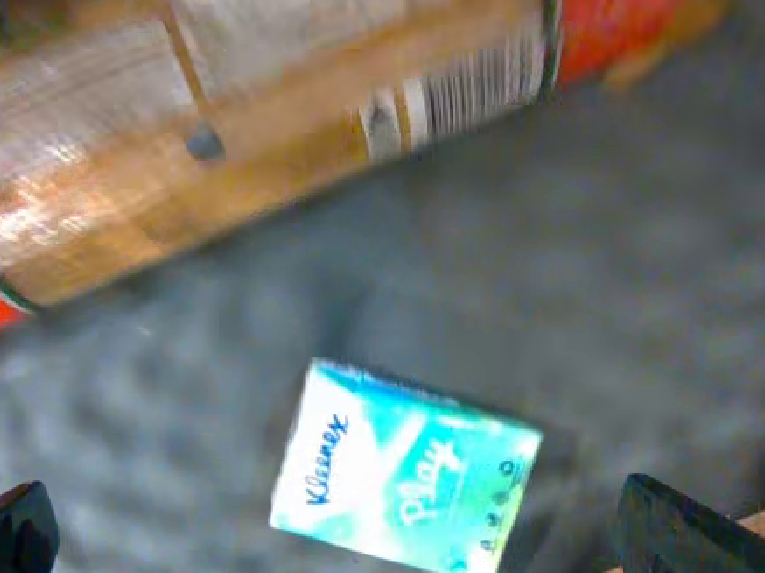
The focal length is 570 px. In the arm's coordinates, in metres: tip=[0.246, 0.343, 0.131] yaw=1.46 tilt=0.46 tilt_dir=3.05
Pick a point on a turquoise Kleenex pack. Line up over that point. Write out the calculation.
Turquoise Kleenex pack: at (405, 475)
Where the gripper would land: (339, 411)
Offset right in the image ≈ 0.023 m
Offset up in the image ≈ -0.022 m
Image right, in the arm's axes = (cos(yaw), sin(yaw)) = (cos(1.46), sin(1.46)) = (0.111, 0.994)
Image up, in the arm's axes = (-sin(yaw), cos(yaw)) = (-0.994, 0.111)
Move = offset right × image right + offset up × image up = 0.023 × (0.111, 0.994) + (-0.022) × (-0.994, 0.111) = (0.024, 0.020) m
Goal = tip + move = (0.246, 0.343) + (0.024, 0.020) = (0.270, 0.363) m
Length of the move = √(0.024² + 0.020²) = 0.031 m
Lined up already (within 0.02 m)? 0.031 ≥ 0.02, so no
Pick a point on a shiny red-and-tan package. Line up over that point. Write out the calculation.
Shiny red-and-tan package: at (216, 114)
Where the gripper would land: (339, 411)
Offset right in the image ≈ -0.034 m
Offset up in the image ≈ 0.087 m
Image right, in the arm's axes = (cos(yaw), sin(yaw)) = (cos(1.46), sin(1.46)) = (0.111, 0.994)
Image up, in the arm's axes = (-sin(yaw), cos(yaw)) = (-0.994, 0.111)
Move = offset right × image right + offset up × image up = -0.034 × (0.111, 0.994) + 0.087 × (-0.994, 0.111) = (-0.090, -0.024) m
Goal = tip + move = (0.246, 0.343) + (-0.090, -0.024) = (0.156, 0.319) m
Length of the move = √((-0.090)² + (-0.024)²) = 0.093 m
Lined up already (within 0.02 m)? 0.093 ≥ 0.02, so no
